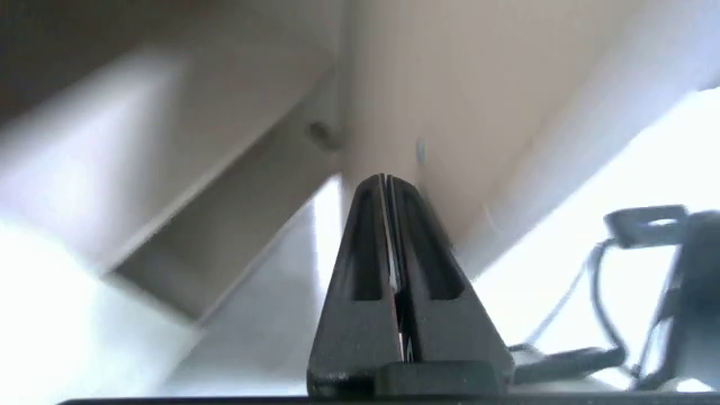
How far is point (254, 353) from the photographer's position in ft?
2.26

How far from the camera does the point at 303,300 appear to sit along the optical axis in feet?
2.42

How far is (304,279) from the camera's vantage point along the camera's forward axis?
0.75m

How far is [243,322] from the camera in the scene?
0.70 meters

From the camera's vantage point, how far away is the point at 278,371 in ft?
2.26

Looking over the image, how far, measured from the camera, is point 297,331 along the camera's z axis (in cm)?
72.1

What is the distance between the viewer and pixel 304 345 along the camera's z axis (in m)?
0.71

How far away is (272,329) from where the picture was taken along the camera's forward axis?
711 millimetres

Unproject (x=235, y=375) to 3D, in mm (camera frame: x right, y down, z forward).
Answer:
(-226, 307, 670)

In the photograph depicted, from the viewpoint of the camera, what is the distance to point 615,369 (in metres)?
0.53
